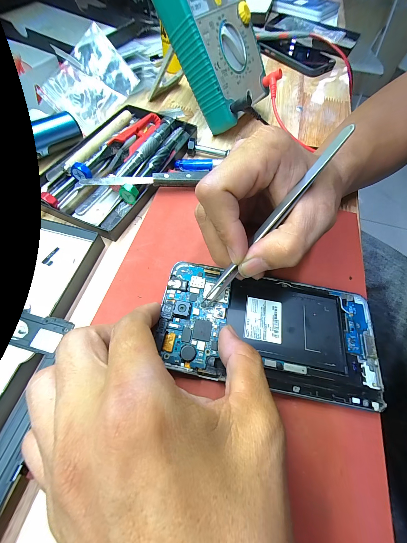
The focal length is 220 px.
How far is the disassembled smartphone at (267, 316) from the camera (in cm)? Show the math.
Edge pixels: (154, 331), (382, 376)
Actual size across the view ≈ 16.0 cm
Size in pixels = √((382 − 154)² + (376 − 331)²) = 232 px
Depth = focal length × actual size / size in pixels = 220 × 16.0 / 232 = 15.2 cm
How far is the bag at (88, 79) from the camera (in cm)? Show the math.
Edge pixels: (111, 42), (54, 111)
Actual size across the view ≈ 9.9 cm
Size in pixels = √((111 − 54)² + (111 − 42)²) = 89 px
Depth = focal length × actual size / size in pixels = 220 × 9.9 / 89 = 24.5 cm
